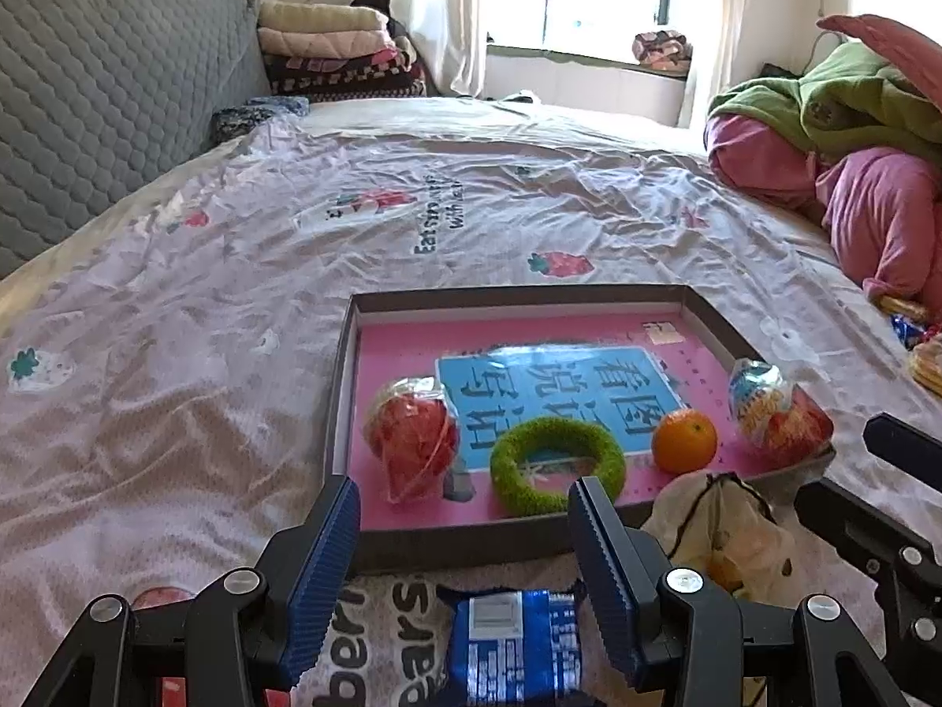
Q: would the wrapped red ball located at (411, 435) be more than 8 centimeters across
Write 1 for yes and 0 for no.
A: 0
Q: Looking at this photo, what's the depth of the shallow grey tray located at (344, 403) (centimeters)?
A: I'd estimate 30.0 centimeters.
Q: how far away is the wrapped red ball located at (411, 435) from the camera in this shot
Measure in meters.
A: It's about 0.236 meters away.
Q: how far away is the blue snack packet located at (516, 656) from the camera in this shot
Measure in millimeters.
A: Roughly 162 millimeters.
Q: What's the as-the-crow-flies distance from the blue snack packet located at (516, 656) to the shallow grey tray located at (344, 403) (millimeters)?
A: They're about 189 millimeters apart.
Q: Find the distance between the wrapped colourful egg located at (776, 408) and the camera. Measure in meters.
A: 0.246 meters.
